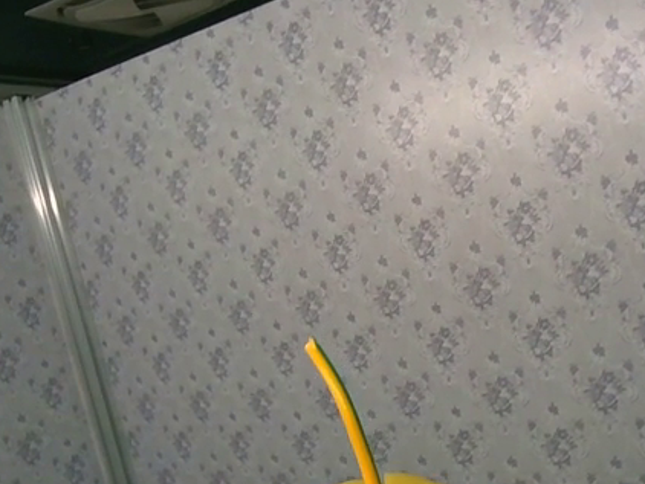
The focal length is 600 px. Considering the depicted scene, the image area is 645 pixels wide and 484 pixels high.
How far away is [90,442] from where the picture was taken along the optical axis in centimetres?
98.4

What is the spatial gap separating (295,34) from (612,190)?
40.8cm

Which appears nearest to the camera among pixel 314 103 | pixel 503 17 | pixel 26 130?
pixel 503 17

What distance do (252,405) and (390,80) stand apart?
48.7 cm

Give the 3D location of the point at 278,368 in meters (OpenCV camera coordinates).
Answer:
(-0.059, 0.176, 0.825)

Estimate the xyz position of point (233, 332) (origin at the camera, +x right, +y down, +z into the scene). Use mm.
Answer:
(-126, 129, 855)

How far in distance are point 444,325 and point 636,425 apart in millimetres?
234

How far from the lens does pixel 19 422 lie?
89.5cm

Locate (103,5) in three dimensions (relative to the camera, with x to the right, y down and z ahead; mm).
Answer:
(-1205, -1306, 3491)

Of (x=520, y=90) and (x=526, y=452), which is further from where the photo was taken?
(x=526, y=452)

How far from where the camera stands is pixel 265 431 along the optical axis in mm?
854

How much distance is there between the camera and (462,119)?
2.133ft

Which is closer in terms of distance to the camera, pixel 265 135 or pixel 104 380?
pixel 265 135

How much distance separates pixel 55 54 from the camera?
3.742 metres

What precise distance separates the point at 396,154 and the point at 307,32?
0.183m

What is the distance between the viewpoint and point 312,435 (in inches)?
32.02

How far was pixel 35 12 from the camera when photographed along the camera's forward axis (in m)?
3.442

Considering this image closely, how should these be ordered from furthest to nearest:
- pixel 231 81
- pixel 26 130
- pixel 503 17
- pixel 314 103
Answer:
pixel 26 130, pixel 231 81, pixel 314 103, pixel 503 17

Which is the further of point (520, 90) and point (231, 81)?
point (231, 81)

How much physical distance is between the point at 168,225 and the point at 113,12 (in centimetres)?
311.7

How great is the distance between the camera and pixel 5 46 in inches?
138.38

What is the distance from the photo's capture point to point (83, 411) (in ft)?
3.229

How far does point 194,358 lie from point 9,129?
0.455m
